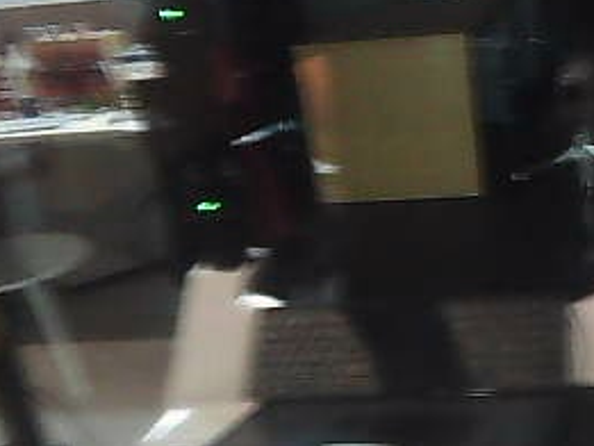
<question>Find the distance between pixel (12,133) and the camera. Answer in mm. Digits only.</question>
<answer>3770</answer>
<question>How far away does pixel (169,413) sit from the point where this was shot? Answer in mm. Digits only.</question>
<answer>1436</answer>
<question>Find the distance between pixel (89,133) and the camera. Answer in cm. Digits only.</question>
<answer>373.9</answer>
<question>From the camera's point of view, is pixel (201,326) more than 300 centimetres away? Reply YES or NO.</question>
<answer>NO</answer>
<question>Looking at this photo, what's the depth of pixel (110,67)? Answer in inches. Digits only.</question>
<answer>160.4</answer>
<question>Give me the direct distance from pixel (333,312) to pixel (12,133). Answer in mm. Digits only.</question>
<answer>2568</answer>
